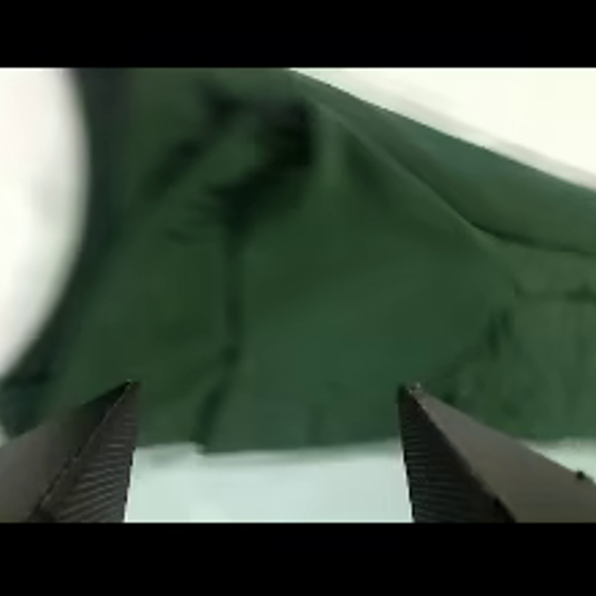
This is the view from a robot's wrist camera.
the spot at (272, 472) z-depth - 13.3 in
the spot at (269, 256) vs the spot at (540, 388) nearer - the spot at (269, 256)
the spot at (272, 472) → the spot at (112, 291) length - 5.3 in
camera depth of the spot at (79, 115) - 9.7 in
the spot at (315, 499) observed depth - 14.0 in
